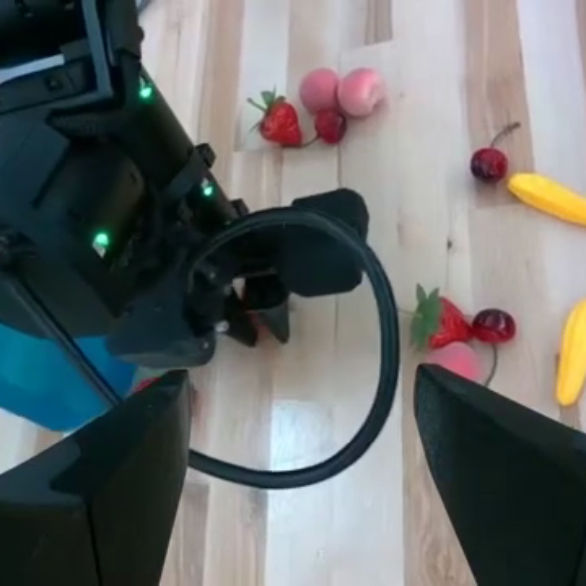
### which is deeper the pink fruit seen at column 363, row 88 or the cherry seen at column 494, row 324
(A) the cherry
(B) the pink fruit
B

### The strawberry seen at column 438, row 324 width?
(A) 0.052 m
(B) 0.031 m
B

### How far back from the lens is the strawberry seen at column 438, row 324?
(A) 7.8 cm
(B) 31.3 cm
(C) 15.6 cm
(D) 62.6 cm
B

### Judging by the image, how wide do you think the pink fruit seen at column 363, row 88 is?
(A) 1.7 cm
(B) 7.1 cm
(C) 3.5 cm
C

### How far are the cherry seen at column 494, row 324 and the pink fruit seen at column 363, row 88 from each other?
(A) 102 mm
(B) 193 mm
B

